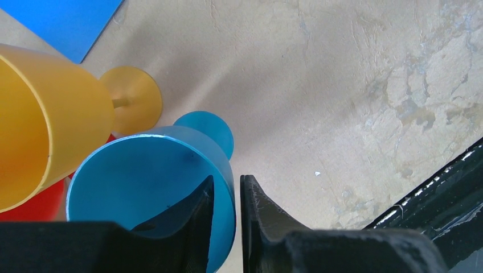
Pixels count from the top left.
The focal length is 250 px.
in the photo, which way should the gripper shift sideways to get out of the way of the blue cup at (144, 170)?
Right.

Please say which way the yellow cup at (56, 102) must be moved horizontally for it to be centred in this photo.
Right.

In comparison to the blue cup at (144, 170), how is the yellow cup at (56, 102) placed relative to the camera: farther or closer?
Closer.

